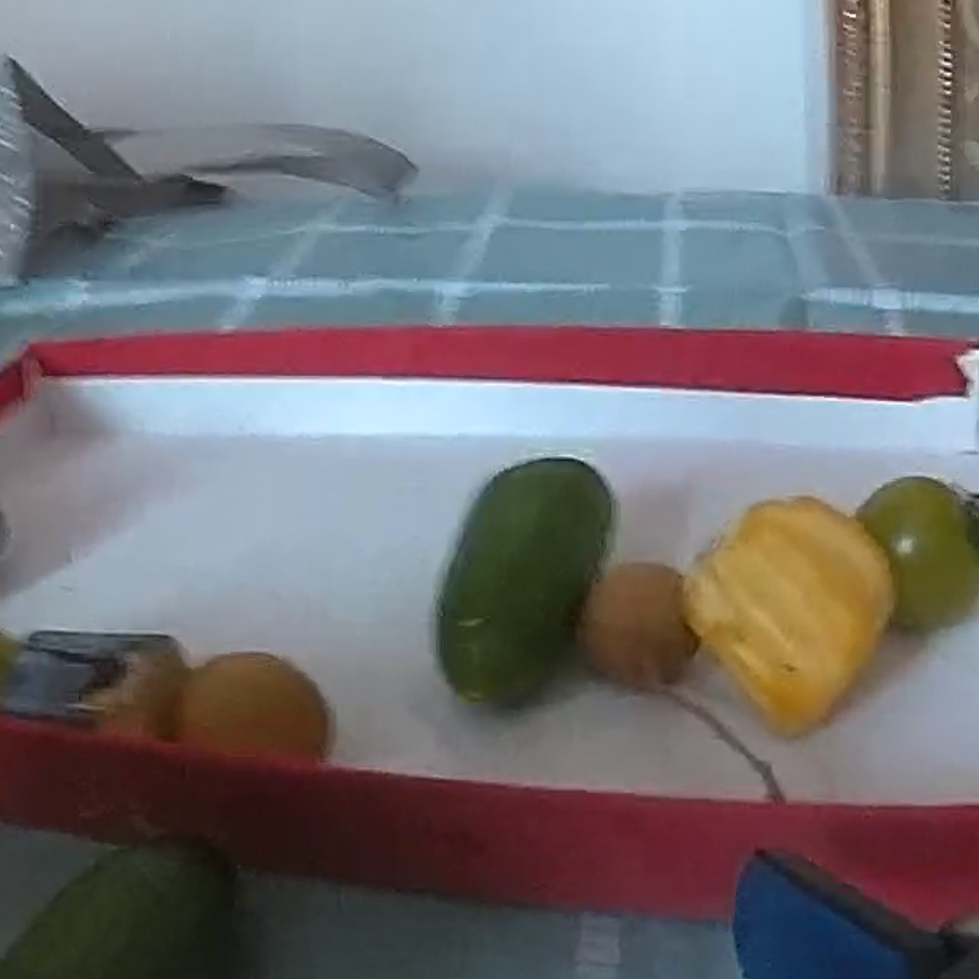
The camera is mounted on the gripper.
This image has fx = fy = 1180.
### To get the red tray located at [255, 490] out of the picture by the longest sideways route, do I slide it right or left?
right

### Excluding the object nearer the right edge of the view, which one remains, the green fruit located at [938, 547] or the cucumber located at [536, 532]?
the cucumber

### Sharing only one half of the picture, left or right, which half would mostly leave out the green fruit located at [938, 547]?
left

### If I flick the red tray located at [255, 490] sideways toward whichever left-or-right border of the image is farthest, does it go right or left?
right

